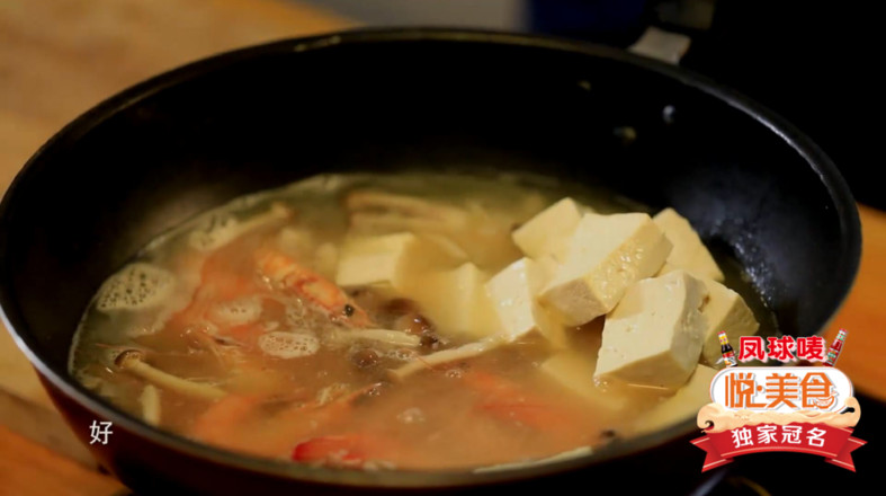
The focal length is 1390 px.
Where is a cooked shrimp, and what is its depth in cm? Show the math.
Pixel: (310, 288)
Endpoints: (256, 254), (370, 324)
Span in pixels = sqrt((370 - 256)**2 + (324 - 254)**2) = 134 px
Actual span ~ 4.5 cm
Depth = focal length * actual span / span in pixels = 1390 * 4.5 / 134 = 46.7 cm
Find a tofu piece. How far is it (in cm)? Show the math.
Pixel: (603, 265)
Endpoints: (552, 311), (653, 222)
Span in pixels = sqrt((653 - 552)**2 + (311 - 222)**2) = 135 px
Actual span ~ 4.2 cm
Depth = focal length * actual span / span in pixels = 1390 * 4.2 / 135 = 43.2 cm
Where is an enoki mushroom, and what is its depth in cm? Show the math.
Pixel: (164, 378)
Endpoints: (116, 359), (223, 397)
Span in pixels = sqrt((223 - 116)**2 + (397 - 359)**2) = 114 px
Actual span ~ 3.5 cm
Depth = focal length * actual span / span in pixels = 1390 * 3.5 / 114 = 42.7 cm
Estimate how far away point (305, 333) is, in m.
0.445
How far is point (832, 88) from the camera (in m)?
0.490
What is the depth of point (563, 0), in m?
0.588
